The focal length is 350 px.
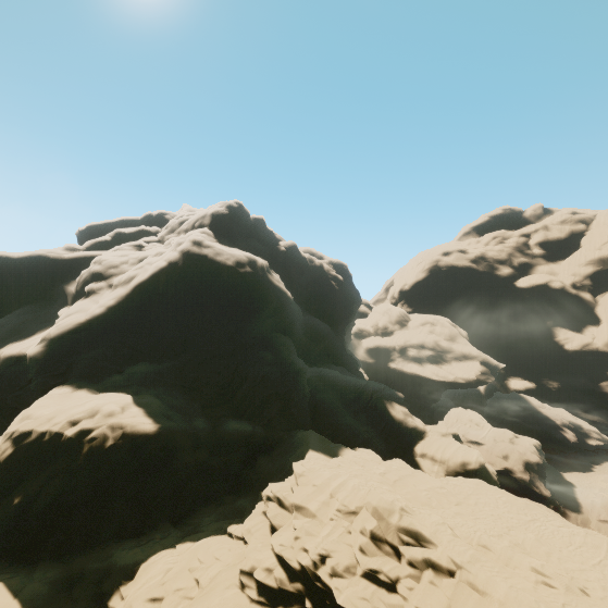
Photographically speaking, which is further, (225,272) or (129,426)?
(225,272)

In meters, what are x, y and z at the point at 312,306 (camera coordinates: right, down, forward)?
(1.31, 0.50, 55.10)

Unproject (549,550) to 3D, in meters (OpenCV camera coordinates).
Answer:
(12.89, 13.01, 17.92)

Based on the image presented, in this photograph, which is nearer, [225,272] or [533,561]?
[533,561]

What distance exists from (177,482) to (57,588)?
7.49m

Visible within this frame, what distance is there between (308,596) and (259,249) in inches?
1662

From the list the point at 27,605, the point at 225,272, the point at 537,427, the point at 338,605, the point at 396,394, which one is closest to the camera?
the point at 338,605

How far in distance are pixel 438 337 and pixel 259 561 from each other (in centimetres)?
7359

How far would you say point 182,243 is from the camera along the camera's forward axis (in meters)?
38.2

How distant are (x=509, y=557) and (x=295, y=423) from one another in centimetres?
1942

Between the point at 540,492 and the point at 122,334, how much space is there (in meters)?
53.3

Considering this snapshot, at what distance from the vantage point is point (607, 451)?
209 feet

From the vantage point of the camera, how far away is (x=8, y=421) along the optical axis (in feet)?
84.9

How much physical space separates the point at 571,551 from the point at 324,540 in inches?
571

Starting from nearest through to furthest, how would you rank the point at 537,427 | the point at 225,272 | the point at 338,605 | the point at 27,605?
1. the point at 338,605
2. the point at 27,605
3. the point at 225,272
4. the point at 537,427

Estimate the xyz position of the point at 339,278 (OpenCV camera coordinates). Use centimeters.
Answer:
(618, -418, 6105)

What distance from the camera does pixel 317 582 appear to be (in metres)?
13.4

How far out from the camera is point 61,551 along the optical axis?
658 inches

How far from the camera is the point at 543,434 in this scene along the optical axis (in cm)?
6441

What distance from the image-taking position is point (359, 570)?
13.6m

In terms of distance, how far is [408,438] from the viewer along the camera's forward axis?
3795 cm

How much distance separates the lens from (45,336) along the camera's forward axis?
27.9 m

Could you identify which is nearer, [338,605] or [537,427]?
[338,605]
